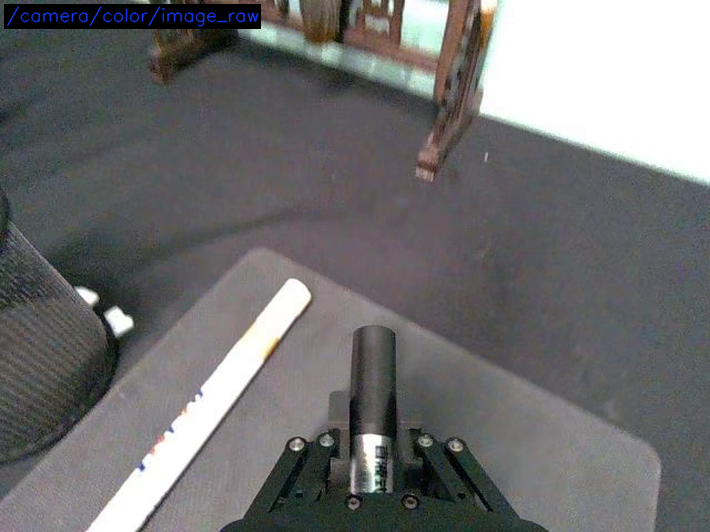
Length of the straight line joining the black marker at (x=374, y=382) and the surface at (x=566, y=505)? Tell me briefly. Best guess: 9.9 cm.
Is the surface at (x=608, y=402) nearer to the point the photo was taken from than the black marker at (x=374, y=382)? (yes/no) No.
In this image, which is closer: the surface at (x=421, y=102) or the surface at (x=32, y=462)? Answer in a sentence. The surface at (x=32, y=462) is in front.
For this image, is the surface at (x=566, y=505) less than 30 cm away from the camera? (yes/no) Yes.
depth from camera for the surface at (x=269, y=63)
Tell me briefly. Maybe 39.9 cm.
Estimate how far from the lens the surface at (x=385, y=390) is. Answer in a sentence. The depth is 15.8 cm.
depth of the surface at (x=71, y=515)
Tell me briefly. 17.2 cm from the camera.
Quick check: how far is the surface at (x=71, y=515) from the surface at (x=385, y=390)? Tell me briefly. About 13.6 cm.
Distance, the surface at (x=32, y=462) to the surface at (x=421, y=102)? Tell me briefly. Best guess: 34.3 cm.
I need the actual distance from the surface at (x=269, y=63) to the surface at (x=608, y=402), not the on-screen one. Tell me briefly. approx 37.4 cm
